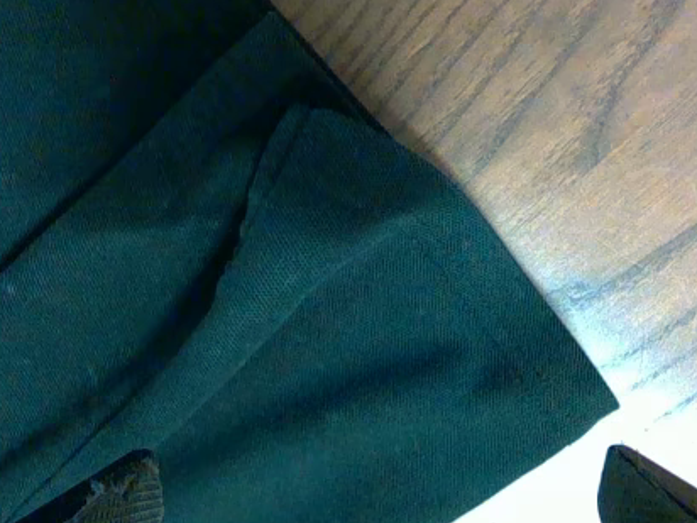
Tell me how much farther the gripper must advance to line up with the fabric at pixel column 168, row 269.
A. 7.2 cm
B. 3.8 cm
A
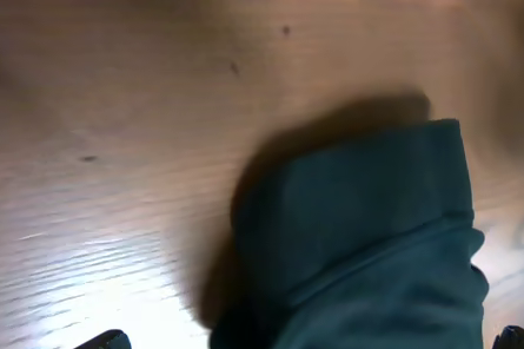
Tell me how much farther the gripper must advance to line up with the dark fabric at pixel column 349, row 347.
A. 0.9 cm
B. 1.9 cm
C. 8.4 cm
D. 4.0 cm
C
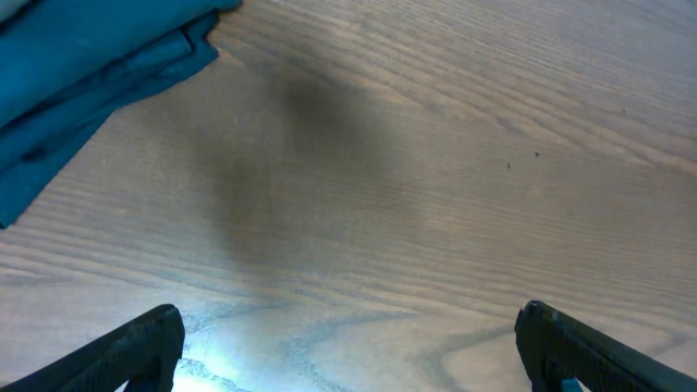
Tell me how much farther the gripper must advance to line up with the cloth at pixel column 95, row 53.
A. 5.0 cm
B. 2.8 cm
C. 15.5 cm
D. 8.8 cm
C
